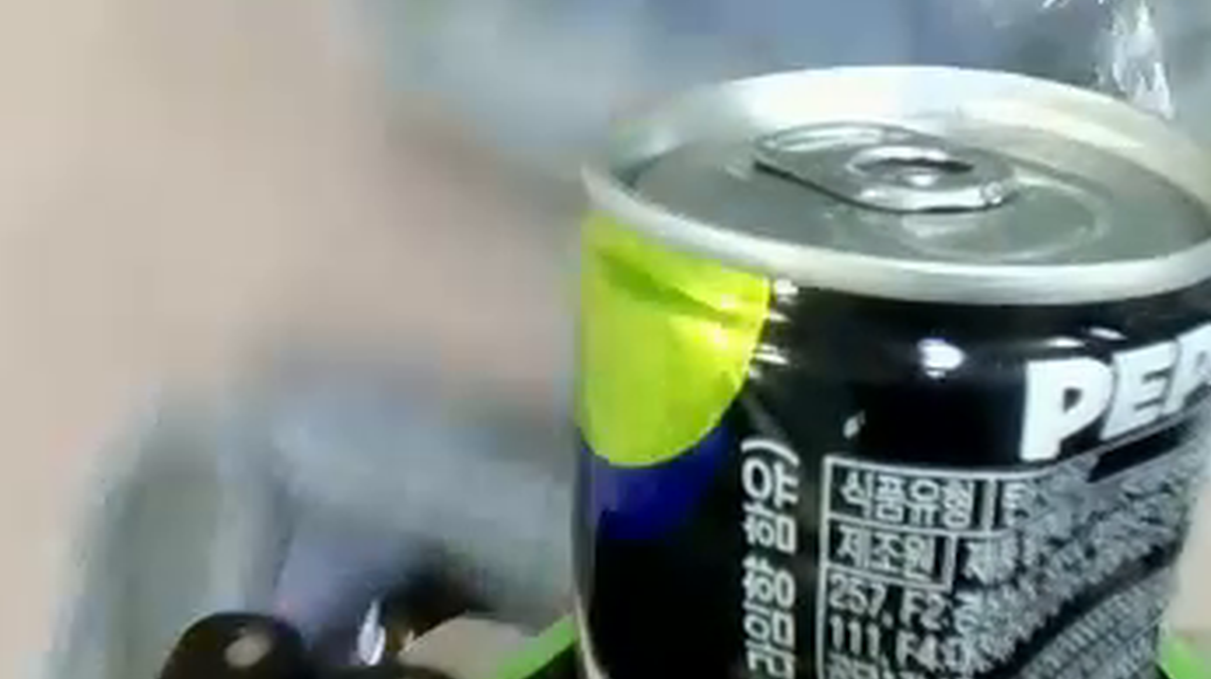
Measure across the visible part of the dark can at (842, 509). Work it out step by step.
Physical size ≈ 4.7 cm
Edges: (582, 509), (1191, 509)
Size in the image = 1191 - 582 = 609 px
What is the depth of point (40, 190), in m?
0.319
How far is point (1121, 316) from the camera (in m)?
0.083
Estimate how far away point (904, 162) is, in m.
0.100
